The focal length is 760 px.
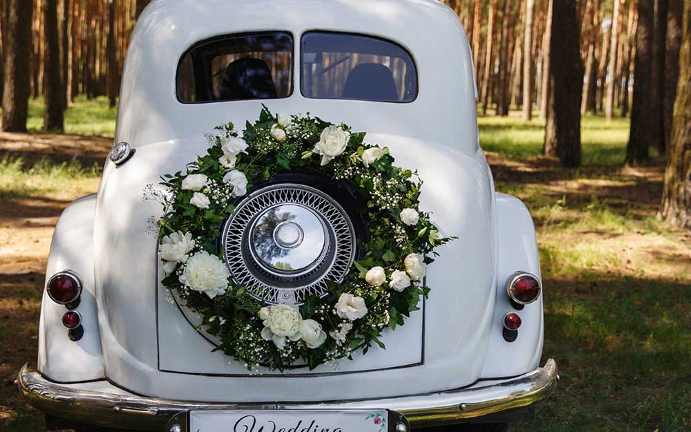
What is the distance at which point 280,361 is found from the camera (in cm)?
288

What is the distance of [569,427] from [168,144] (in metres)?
2.55

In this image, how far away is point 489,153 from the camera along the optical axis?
15.9 meters

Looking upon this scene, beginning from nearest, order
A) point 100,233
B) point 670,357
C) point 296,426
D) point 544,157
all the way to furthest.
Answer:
1. point 296,426
2. point 100,233
3. point 670,357
4. point 544,157

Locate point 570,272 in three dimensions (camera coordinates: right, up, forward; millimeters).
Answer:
(2161, -544, 7328)

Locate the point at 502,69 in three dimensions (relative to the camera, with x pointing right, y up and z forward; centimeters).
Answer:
(726, 676, 3522)

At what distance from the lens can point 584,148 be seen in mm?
18625

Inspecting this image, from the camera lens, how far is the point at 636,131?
14719 millimetres

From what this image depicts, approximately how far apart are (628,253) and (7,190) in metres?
8.19

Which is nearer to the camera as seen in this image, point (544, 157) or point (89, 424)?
point (89, 424)

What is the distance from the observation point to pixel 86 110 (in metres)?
29.5

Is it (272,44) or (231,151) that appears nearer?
(231,151)

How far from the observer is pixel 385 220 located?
2934 mm

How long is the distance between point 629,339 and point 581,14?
32.4 m

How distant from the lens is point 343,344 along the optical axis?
288cm

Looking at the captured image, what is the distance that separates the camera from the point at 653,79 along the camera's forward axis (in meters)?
17.0

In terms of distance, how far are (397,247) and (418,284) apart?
179 millimetres

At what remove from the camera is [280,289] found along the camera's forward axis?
9.45 ft

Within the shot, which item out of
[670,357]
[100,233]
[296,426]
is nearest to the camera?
[296,426]

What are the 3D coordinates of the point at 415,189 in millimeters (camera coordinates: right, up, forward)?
(279, 104, 3031)

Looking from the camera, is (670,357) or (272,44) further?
(670,357)

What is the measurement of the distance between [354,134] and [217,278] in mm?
809

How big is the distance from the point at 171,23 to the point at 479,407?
228cm
